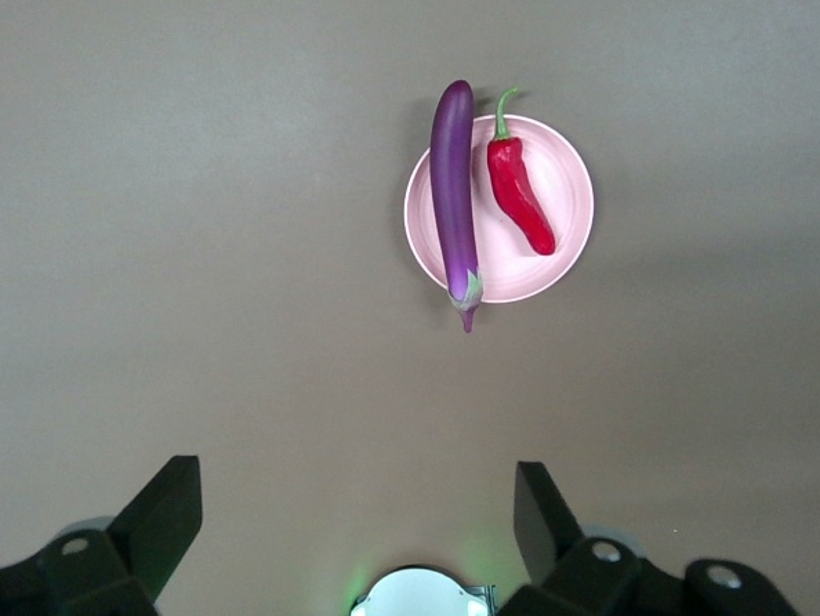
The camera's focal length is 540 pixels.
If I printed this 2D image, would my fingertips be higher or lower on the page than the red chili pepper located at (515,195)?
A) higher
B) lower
B) lower
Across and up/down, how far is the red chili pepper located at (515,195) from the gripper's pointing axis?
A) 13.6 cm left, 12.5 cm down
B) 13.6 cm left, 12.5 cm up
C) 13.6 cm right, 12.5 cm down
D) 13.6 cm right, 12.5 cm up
D) 13.6 cm right, 12.5 cm up
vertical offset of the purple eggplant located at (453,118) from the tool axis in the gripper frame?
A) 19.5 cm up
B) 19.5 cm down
A) 19.5 cm up
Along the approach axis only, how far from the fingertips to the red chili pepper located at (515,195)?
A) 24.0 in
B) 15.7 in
B) 15.7 in
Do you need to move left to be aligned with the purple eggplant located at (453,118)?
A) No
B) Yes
A) No
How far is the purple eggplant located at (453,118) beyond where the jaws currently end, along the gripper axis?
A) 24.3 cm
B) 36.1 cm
B) 36.1 cm
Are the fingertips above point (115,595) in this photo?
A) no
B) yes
B) yes
